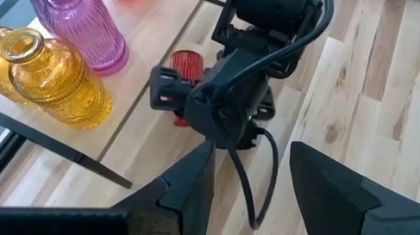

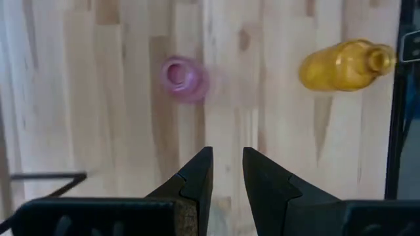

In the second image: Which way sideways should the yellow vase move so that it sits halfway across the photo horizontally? left
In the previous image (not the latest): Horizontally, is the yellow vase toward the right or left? left
